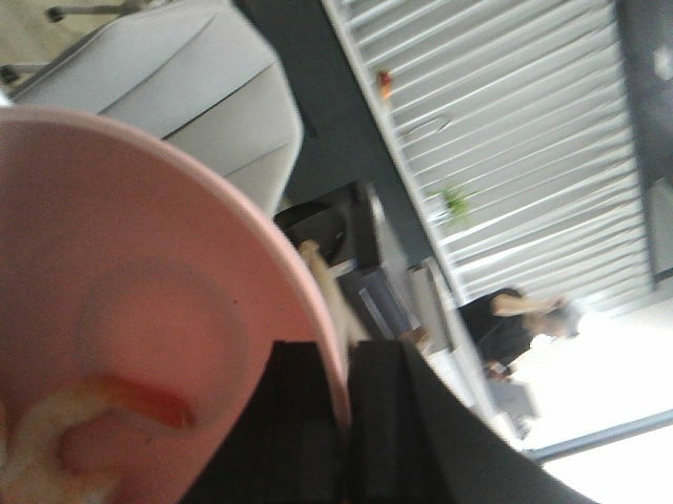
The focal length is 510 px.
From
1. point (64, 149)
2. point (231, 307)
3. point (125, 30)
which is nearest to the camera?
point (64, 149)

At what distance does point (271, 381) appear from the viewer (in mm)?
94

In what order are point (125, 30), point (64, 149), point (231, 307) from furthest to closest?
1. point (125, 30)
2. point (231, 307)
3. point (64, 149)

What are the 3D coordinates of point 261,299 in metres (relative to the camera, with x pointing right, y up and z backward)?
(-0.022, -0.016, -0.140)

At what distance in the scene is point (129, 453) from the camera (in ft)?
0.51

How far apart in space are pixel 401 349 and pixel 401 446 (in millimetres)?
28

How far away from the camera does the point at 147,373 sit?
0.514 ft

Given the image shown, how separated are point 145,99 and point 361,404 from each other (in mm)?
1143

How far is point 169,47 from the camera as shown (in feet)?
3.47

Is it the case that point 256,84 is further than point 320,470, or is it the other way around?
point 256,84

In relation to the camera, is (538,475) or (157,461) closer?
(538,475)

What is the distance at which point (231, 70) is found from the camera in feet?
3.78

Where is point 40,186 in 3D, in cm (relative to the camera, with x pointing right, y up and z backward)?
(-7.6, 1.4, -13.1)

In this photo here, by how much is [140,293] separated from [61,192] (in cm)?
3.5

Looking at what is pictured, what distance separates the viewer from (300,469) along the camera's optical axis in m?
0.07

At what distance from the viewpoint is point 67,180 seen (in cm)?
13.1

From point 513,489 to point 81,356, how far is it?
136mm

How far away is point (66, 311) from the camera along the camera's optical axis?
0.502ft

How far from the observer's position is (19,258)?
0.14 metres

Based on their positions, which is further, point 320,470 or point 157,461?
point 157,461

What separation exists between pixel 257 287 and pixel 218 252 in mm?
14

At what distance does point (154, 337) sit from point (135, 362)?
0.42 inches

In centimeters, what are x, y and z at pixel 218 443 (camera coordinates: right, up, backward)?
(-3.6, -5.9, -15.2)
